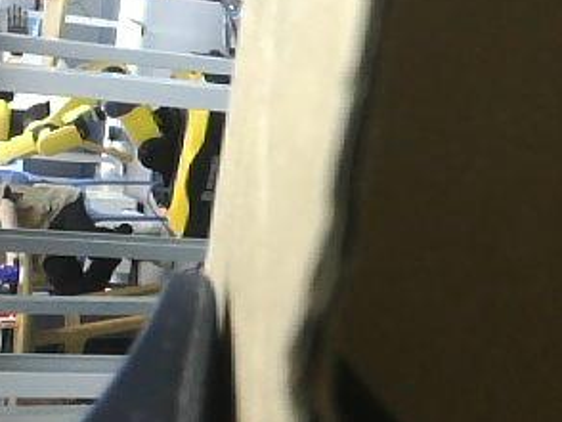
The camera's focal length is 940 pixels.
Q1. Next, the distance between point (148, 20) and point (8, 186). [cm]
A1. About 183 centimeters

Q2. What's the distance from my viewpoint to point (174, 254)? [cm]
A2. About 313 centimeters

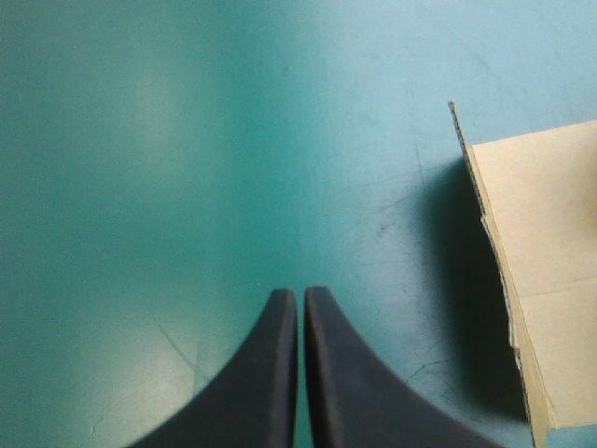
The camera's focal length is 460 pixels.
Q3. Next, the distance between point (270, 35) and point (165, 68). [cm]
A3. About 9 centimeters

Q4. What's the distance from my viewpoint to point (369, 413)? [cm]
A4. About 7 centimeters

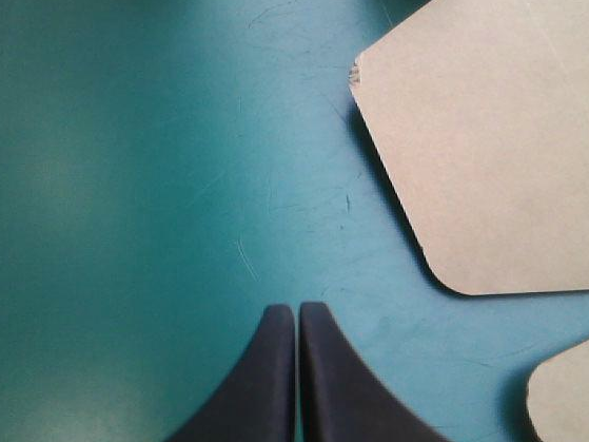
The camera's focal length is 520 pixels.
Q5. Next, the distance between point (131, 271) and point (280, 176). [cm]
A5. About 9 centimeters

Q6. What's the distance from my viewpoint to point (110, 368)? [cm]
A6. About 23 centimeters

